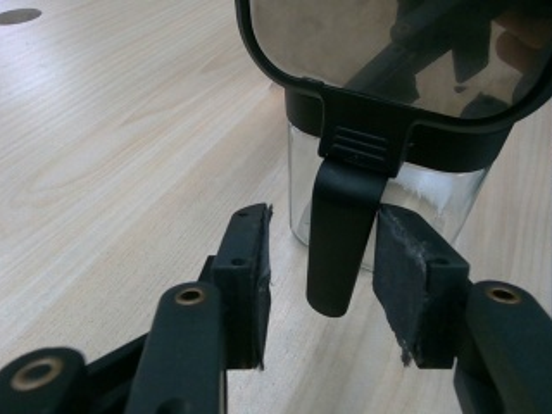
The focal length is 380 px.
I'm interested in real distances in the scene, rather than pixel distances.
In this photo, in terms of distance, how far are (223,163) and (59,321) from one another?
11.5 centimetres

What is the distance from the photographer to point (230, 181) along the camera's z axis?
21.4 centimetres

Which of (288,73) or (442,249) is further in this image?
(288,73)

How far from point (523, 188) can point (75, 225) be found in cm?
24.2

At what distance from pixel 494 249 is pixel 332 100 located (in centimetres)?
12.9

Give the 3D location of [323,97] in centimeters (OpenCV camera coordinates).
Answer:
(1.3, -2.9, 9.8)

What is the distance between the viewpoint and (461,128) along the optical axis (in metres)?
0.089

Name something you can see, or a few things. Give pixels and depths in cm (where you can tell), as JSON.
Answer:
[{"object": "clear glass jar", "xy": [435, 195]}, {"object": "light wooden table", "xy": [83, 156], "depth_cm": 23.4}]

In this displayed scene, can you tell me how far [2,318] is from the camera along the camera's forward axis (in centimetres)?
15.9

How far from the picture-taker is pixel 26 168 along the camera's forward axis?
0.745 ft

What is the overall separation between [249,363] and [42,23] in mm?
448

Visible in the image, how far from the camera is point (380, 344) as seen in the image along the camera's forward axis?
146 millimetres

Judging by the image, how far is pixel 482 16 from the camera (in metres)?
0.073

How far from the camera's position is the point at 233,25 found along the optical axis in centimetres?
37.7

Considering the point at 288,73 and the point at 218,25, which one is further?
the point at 218,25

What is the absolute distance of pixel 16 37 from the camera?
36.8 cm

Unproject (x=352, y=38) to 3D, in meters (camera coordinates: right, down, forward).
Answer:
(0.018, -0.039, 0.086)

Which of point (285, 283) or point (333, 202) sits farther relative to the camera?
point (285, 283)
